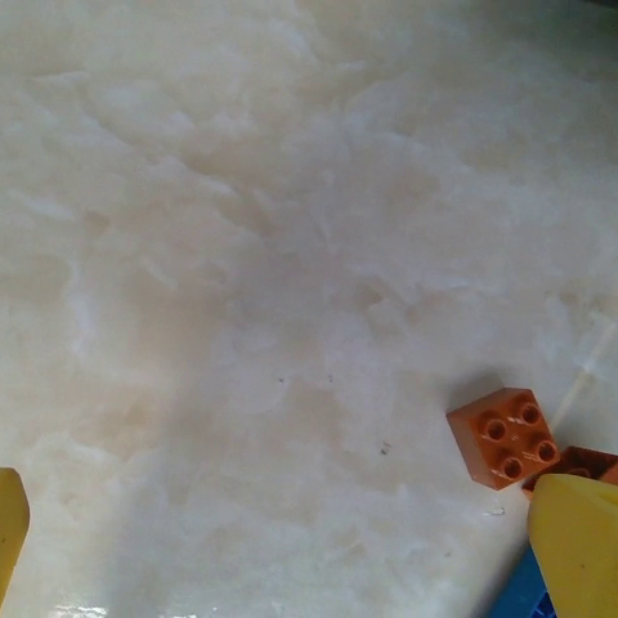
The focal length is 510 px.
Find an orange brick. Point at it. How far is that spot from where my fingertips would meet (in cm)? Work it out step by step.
Where the fingertips would meet: pixel (277, 498), depth: about 9.4 cm
Orange brick: pixel (504, 437), depth: about 19.9 cm
Ahead = object depth - fingertip depth = 19.9 - 9.4 = 10.5 cm
Right of the fingertips: about 9.0 cm
Down from the fingertips: about 1.5 cm
Straight-line distance = sqrt(ahead^2 + right^2 + down^2) = sqrt(10.5^2 + 9.0^2 + 1.5^2) = 13.9 cm
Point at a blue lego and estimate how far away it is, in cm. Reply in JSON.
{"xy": [523, 599], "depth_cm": 20.3}
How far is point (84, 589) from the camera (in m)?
0.198
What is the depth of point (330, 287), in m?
0.222
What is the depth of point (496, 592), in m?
0.215
